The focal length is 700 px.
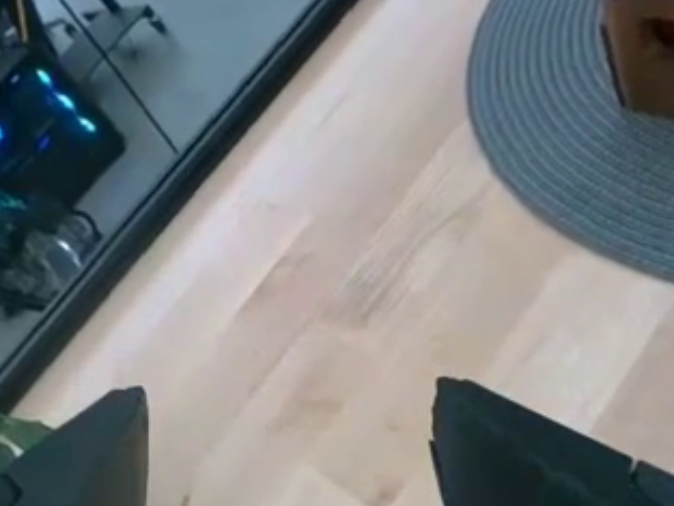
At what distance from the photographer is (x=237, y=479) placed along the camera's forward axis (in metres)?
0.314

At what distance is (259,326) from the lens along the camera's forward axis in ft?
1.216

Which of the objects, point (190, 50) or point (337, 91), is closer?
point (337, 91)

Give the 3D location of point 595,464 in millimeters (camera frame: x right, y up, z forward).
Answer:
(27, -22, 78)

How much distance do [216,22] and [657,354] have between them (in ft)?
8.879

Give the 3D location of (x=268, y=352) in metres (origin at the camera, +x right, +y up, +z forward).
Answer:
(-0.036, -0.051, 0.356)

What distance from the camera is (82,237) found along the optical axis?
1978 mm

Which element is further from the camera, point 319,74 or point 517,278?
point 319,74

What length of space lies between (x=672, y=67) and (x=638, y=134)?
0.034 metres

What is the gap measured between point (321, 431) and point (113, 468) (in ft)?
0.789

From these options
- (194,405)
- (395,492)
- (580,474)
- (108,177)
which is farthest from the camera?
(108,177)

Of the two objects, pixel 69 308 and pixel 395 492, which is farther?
pixel 69 308

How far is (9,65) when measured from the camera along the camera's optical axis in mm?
2179

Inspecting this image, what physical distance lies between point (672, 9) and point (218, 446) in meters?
0.263

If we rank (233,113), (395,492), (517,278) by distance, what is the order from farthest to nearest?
(233,113) → (517,278) → (395,492)

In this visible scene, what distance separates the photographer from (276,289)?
0.381 meters

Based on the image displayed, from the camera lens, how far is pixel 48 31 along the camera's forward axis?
2.707 meters

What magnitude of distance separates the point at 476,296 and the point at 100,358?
9.10 inches

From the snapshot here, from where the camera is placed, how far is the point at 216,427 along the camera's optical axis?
33.9cm

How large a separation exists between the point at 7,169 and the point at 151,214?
1.982 m

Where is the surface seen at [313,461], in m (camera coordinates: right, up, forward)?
(-0.011, -0.091, 0.304)

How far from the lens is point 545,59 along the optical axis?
39.6 cm

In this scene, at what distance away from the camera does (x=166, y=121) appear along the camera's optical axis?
2425 millimetres
